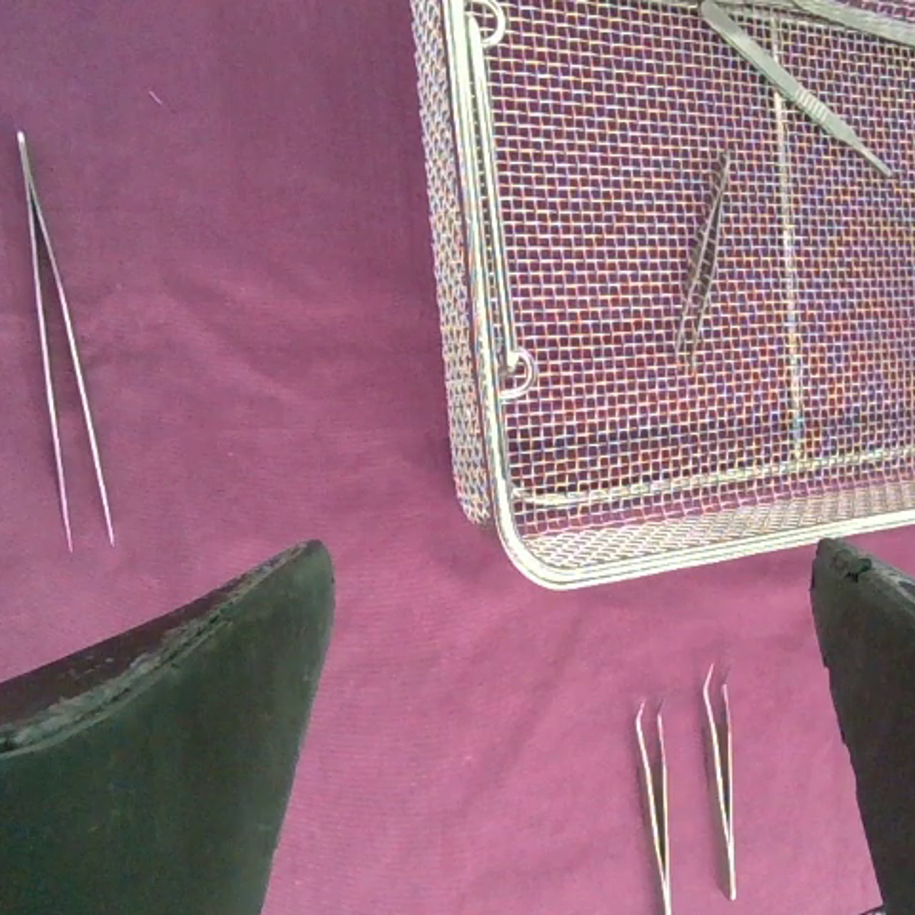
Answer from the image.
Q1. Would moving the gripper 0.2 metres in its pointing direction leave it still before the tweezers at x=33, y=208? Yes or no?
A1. No

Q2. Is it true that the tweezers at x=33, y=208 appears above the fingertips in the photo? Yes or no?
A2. Yes

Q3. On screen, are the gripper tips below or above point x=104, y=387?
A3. Below

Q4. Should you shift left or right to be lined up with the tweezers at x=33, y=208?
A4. Left

